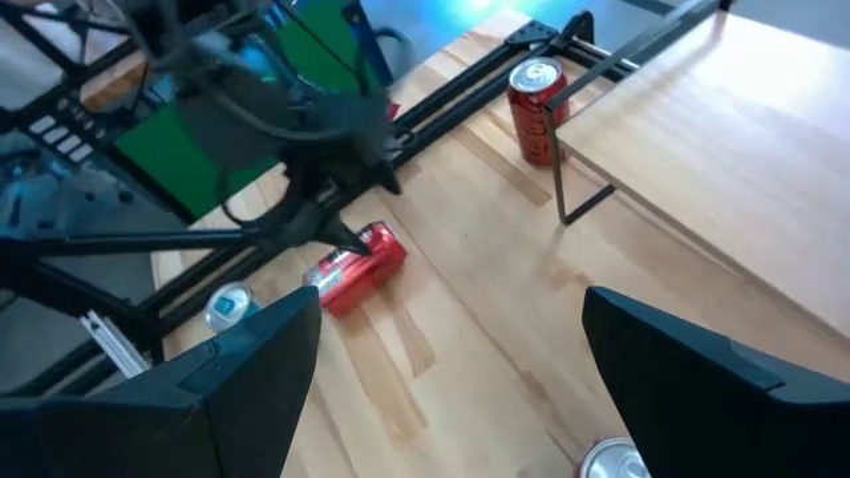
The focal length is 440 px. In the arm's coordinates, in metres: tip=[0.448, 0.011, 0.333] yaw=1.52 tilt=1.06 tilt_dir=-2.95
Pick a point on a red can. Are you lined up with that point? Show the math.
Red can: at (347, 276)
Going straight down, the gripper lands: below the picture
Error right in the picture ~ -0.216 m
Error up in the picture ~ 0.210 m
Picture right, in the arm's axes = (cos(yaw), sin(yaw)) = (cos(1.52), sin(1.52)) = (0.051, 0.999)
Picture up, in the arm's axes = (-sin(yaw), cos(yaw)) = (-0.999, 0.051)
Move = error right * picture right + error up * picture up = -0.216 * (0.051, 0.999) + 0.210 * (-0.999, 0.051) = (-0.221, -0.205) m
New position = tip + move = (0.448, 0.011) + (-0.221, -0.205) = (0.227, -0.194) m
Length of the move = sqrt((-0.221)**2 + (-0.205)**2) = 0.301 m
Lined up (within 0.02 m)? 0.301 >= 0.02, so no
